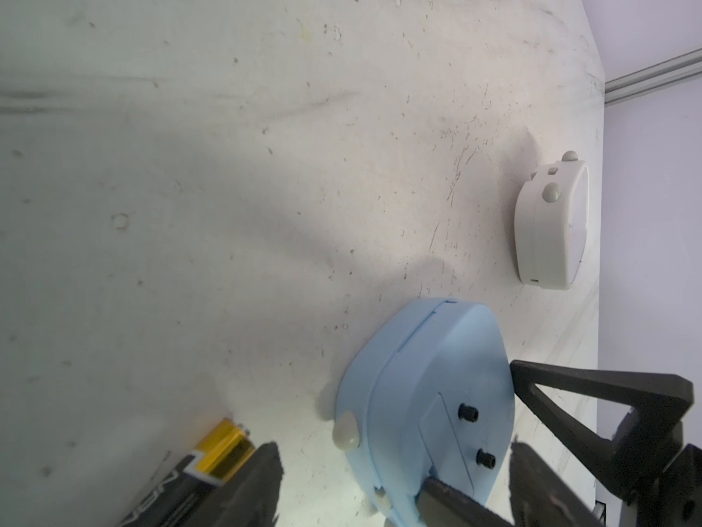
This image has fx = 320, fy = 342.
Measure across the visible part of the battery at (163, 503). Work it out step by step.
Physical size ≈ 1.1 cm
Edge pixels: (151, 491), (181, 522)
Size in pixels = sqrt((181 - 151)^2 + (522 - 491)^2) = 43 px
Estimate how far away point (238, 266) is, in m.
0.109
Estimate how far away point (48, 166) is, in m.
0.076
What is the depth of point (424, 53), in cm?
18.4
